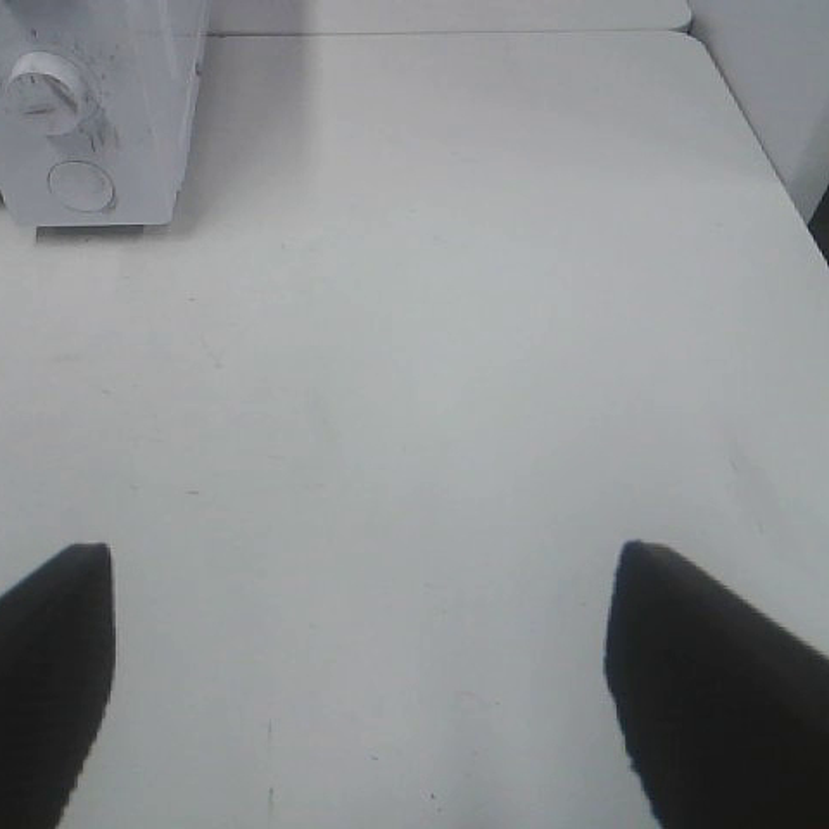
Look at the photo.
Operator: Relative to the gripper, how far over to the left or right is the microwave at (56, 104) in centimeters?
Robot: left by 14.5
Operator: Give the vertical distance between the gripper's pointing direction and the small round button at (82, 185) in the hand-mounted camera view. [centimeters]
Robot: up by 0.1
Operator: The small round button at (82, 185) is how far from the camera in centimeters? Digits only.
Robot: 48.8
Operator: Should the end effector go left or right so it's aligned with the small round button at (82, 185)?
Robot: left
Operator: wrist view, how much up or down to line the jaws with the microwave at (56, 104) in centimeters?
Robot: up by 4.7
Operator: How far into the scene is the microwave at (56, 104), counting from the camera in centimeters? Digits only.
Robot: 42.9
